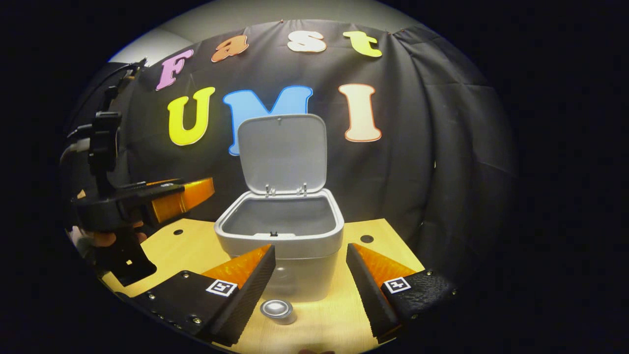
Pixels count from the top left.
The lid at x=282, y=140 wider than 0.08 m?
(a) No
(b) Yes
(b) Yes
Considering only the image's vertical axis, to reach the lid, which way does the grey bin at x=287, y=208 need to move?
(a) up
(b) down
(a) up
